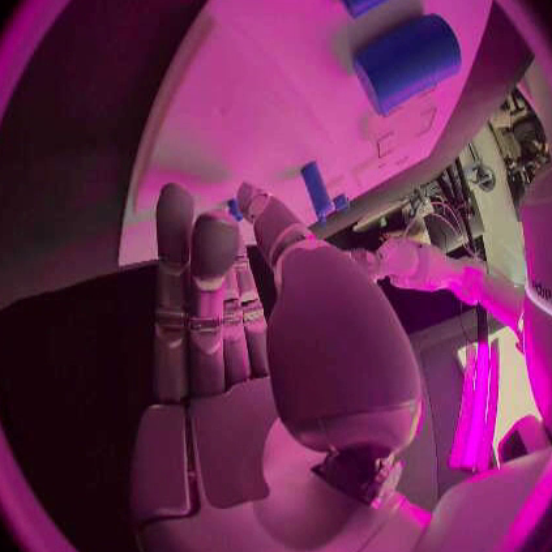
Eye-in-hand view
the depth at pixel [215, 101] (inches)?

2.7 in

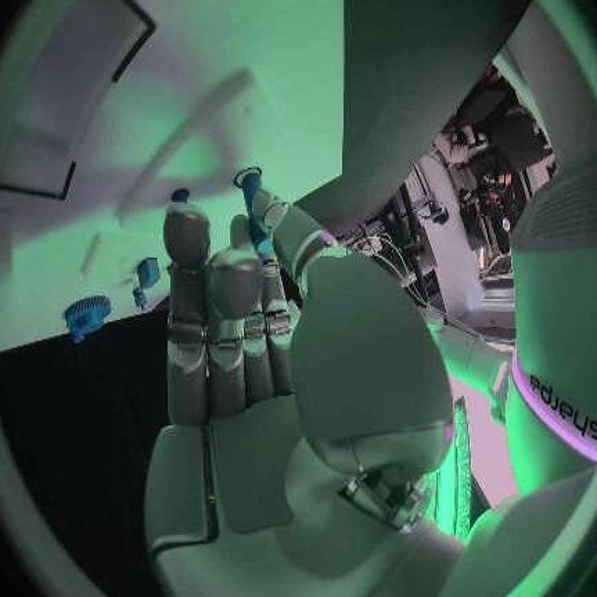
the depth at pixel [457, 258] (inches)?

81.2 in

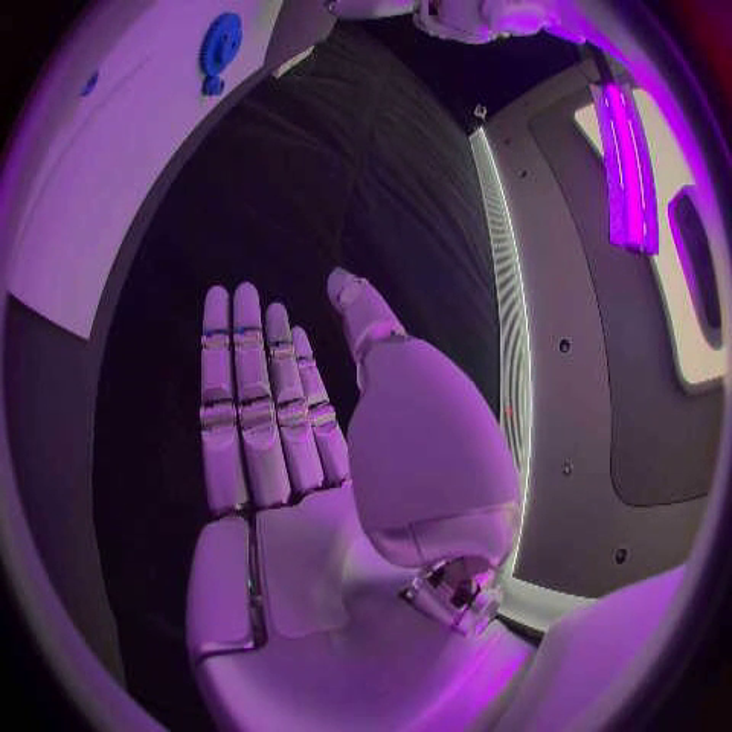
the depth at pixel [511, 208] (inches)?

56.3 in

